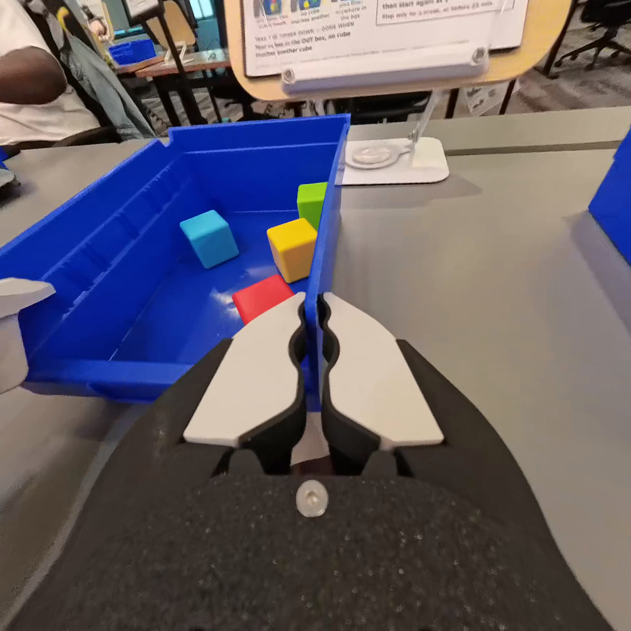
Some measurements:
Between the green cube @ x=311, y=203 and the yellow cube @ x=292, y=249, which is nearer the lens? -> yellow cube
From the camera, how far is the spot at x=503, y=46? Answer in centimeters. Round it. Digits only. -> 26
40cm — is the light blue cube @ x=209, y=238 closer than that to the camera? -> yes
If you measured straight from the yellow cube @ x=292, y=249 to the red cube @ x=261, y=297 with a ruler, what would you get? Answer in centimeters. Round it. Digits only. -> 6
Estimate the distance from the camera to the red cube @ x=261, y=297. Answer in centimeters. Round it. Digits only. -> 20
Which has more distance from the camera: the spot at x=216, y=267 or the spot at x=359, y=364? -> spot at x=216, y=267
